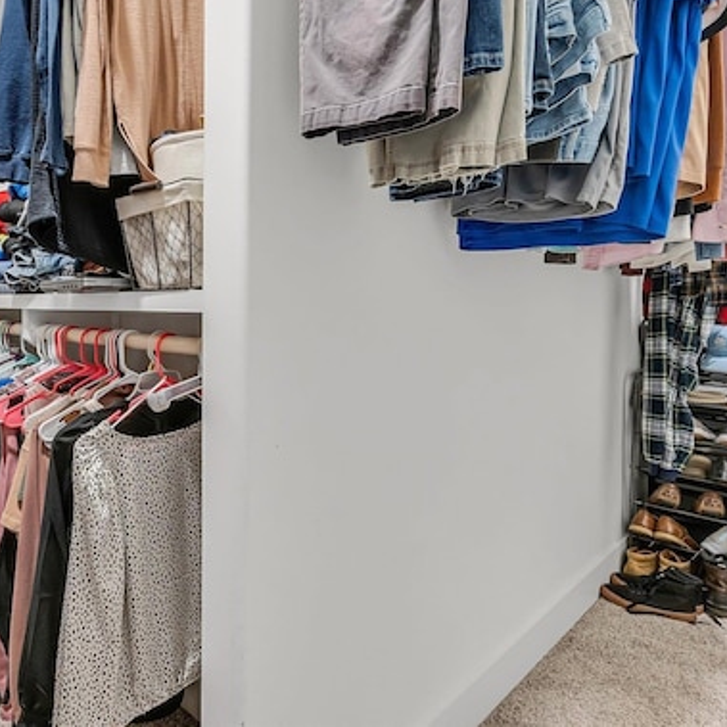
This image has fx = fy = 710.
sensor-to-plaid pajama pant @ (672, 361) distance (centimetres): 205
